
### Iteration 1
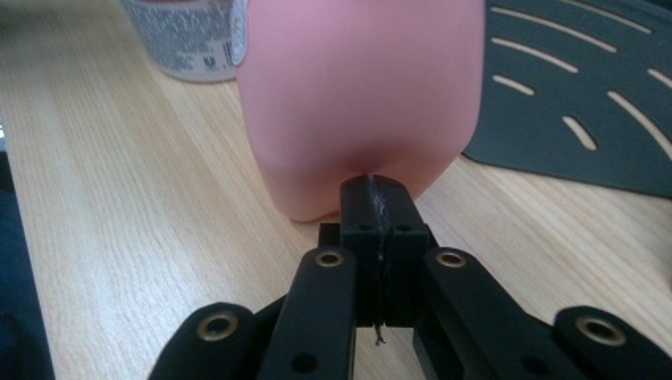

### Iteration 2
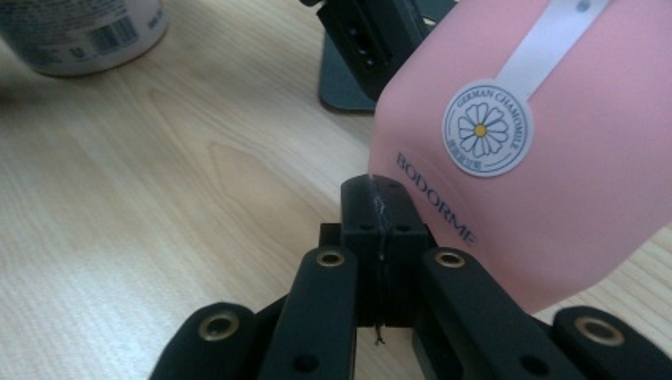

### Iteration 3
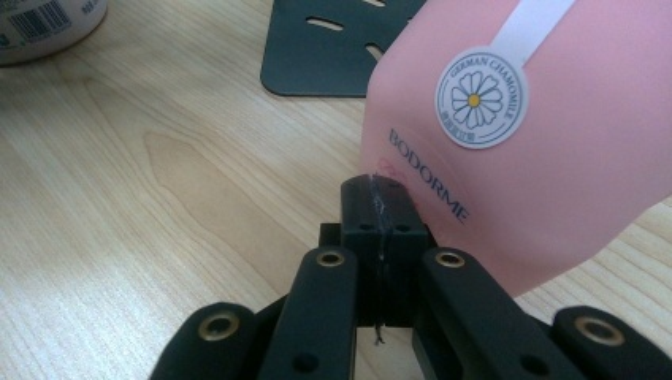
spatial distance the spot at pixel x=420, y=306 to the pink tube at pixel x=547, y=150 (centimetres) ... 4.2
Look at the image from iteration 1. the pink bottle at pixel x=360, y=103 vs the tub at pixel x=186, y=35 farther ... tub
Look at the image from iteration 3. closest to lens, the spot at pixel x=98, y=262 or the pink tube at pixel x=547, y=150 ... pink tube at pixel x=547, y=150
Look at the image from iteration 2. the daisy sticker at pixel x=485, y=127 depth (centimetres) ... 7.3
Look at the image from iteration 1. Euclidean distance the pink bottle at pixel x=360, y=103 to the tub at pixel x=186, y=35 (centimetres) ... 13.8
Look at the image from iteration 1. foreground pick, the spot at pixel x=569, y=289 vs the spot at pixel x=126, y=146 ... spot at pixel x=569, y=289
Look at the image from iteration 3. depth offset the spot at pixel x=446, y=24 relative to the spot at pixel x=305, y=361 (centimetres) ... 2.5
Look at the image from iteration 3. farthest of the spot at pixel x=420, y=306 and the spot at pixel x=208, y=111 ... spot at pixel x=208, y=111
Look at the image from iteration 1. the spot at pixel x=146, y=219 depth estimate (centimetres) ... 14.9
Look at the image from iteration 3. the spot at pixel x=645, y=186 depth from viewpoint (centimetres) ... 6.8
